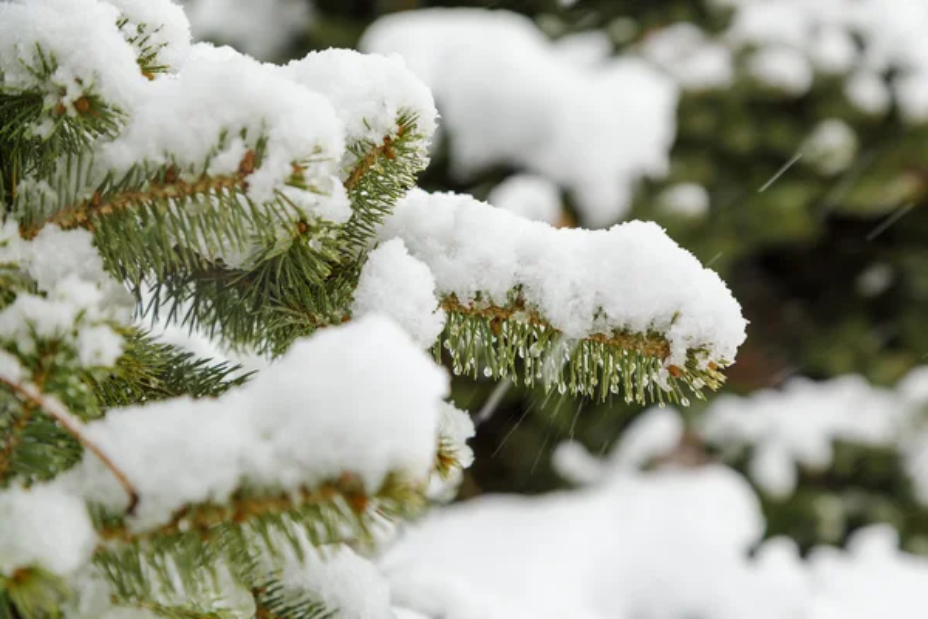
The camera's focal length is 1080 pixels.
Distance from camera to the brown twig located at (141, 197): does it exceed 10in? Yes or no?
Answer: yes
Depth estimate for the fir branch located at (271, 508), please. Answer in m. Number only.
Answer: 0.352
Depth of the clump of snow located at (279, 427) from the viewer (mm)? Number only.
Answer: 353
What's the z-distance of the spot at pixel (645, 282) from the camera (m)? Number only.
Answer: 0.460
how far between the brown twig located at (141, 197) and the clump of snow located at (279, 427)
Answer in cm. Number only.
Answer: 12.5
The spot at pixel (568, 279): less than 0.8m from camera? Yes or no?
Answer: yes
